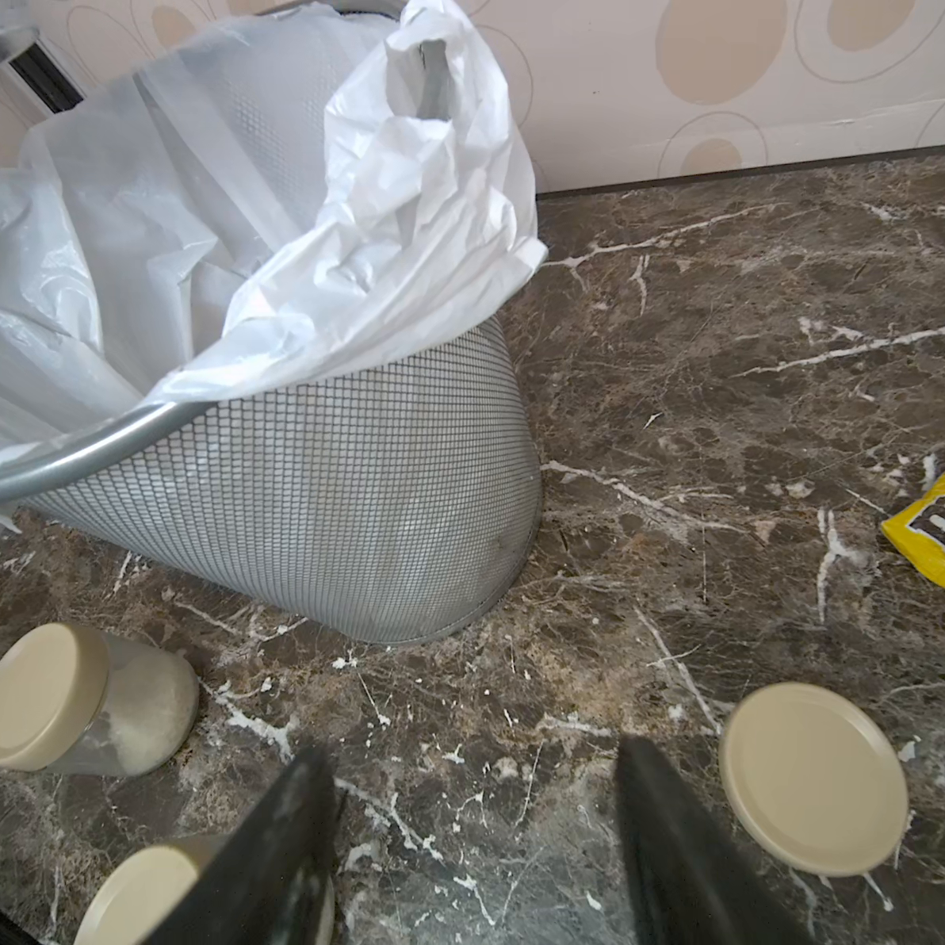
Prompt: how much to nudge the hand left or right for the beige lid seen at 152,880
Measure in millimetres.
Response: 157 millimetres left

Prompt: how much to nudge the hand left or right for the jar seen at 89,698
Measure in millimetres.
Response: 246 millimetres left

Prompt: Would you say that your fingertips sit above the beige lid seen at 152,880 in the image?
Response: yes

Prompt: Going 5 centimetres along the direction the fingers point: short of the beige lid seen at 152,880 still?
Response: yes

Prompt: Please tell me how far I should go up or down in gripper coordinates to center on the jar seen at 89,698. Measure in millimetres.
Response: 184 millimetres down

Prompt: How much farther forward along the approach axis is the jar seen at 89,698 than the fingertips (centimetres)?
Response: approximately 17.5 centimetres

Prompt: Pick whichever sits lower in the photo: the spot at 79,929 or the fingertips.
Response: the spot at 79,929

